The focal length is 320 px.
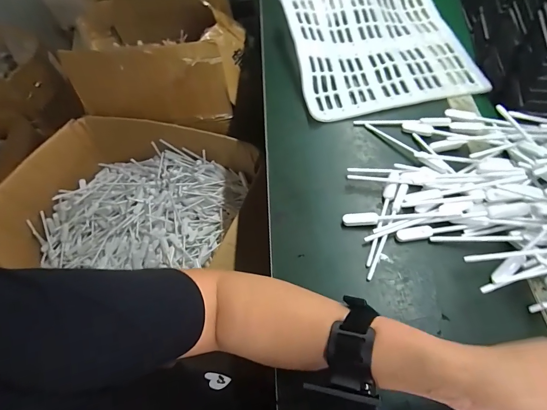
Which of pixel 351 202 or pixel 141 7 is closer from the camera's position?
pixel 351 202

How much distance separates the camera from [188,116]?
861 mm

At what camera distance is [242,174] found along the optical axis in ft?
2.75

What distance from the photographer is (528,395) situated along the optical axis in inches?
7.21

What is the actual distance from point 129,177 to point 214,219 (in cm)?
27.0

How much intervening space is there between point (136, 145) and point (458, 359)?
2.830ft

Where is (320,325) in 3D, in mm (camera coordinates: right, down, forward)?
(40, 102, 257)

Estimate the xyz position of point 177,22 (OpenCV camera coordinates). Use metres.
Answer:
(-0.280, -0.539, 1.014)

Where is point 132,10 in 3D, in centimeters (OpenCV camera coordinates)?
(-39.5, -55.0, 98.2)

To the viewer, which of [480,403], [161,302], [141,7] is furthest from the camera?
[141,7]

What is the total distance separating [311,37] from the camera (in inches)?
22.86

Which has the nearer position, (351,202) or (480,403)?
(480,403)

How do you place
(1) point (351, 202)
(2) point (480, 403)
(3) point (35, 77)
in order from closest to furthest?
(2) point (480, 403), (1) point (351, 202), (3) point (35, 77)

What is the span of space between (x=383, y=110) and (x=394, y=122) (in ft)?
0.10

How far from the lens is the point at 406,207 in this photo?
40.5 centimetres

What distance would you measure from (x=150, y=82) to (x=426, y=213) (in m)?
0.68

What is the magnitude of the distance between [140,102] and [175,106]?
0.08 m

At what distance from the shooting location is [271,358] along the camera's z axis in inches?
11.02

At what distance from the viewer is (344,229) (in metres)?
0.42

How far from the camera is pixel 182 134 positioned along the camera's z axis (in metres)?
0.81

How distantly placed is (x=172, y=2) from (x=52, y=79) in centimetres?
49.8

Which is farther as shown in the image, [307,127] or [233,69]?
[233,69]

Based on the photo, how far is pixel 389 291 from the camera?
362 mm
